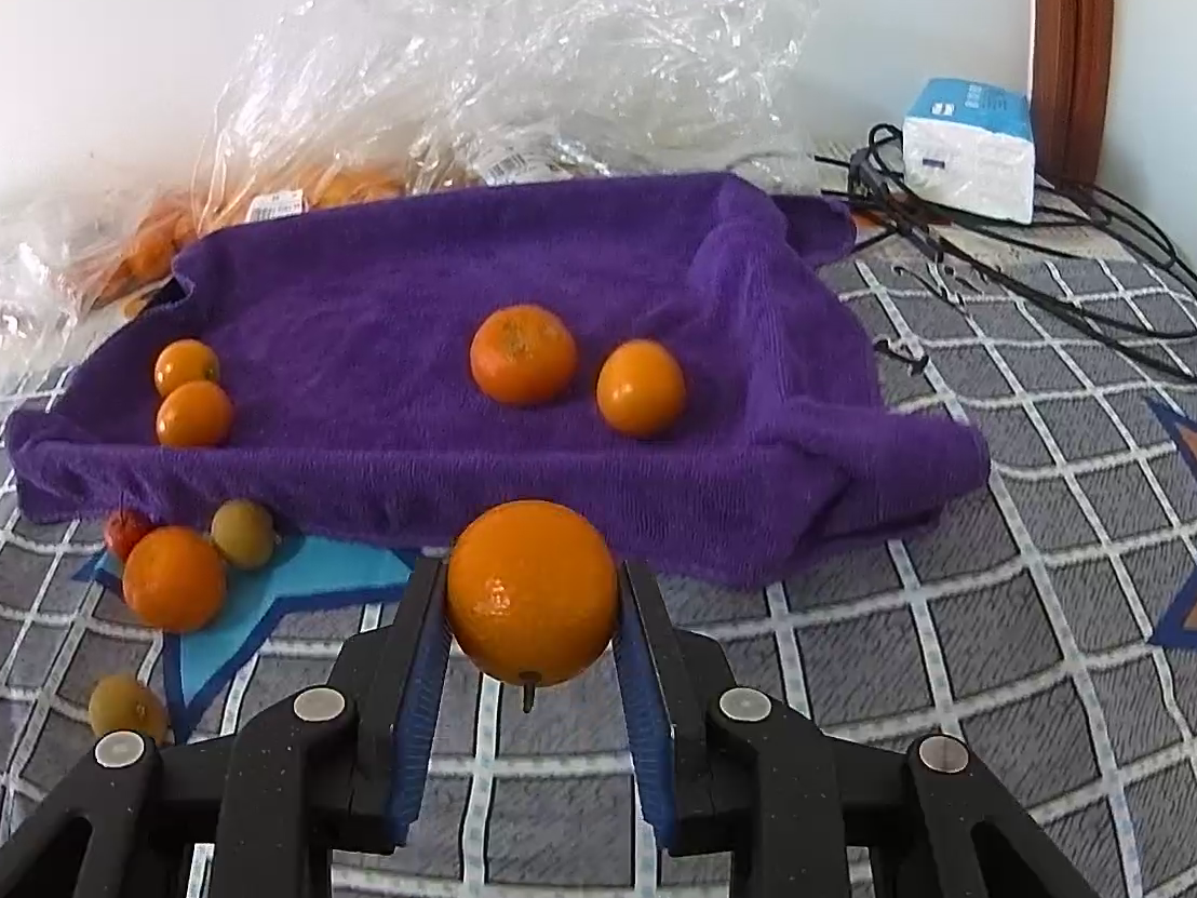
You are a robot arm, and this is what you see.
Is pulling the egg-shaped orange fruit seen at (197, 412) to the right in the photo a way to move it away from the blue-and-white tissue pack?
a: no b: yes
a
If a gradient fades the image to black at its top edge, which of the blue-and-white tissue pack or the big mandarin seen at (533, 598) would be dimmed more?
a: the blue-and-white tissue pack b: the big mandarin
a
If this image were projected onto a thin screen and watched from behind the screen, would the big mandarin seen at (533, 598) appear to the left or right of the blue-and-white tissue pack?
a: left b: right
b
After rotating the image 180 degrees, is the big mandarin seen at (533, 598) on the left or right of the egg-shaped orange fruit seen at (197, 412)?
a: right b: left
b
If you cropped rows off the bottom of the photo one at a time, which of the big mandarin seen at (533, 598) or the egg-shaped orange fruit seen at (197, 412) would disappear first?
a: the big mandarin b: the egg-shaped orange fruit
a
